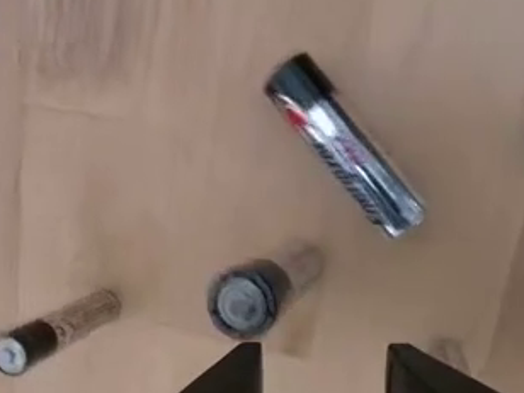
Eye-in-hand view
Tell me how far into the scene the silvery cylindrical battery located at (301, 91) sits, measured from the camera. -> 128 millimetres
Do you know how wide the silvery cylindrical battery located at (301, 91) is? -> 12 millimetres
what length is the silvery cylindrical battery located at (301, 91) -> 49 millimetres
